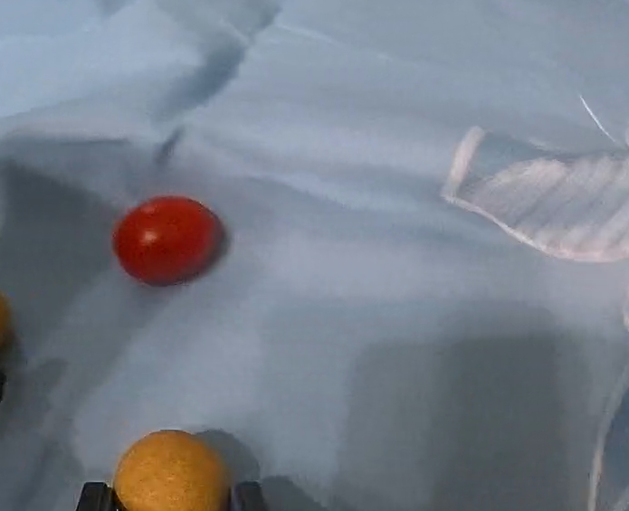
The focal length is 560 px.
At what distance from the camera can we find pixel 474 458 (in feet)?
0.423

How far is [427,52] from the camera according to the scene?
24.5 centimetres

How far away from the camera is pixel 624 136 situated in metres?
0.213

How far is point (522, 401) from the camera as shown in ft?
0.452

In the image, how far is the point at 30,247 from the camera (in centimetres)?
17.2

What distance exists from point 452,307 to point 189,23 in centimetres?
15.8

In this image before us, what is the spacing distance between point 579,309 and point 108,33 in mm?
204

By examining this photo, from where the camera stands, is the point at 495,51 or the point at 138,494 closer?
the point at 138,494

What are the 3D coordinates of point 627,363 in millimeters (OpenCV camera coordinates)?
(90, 25, 137)

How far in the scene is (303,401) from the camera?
0.139m

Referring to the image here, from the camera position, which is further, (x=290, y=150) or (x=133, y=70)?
(x=133, y=70)

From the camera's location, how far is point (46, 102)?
185 millimetres

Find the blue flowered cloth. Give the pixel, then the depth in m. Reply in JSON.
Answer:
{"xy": [357, 116], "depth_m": 0.170}

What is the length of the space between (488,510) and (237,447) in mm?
65

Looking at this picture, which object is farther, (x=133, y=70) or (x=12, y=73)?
(x=12, y=73)

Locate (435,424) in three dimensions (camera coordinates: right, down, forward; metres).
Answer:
(0.032, 0.041, 0.135)

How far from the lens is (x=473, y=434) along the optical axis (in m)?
0.133

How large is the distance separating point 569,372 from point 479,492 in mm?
43
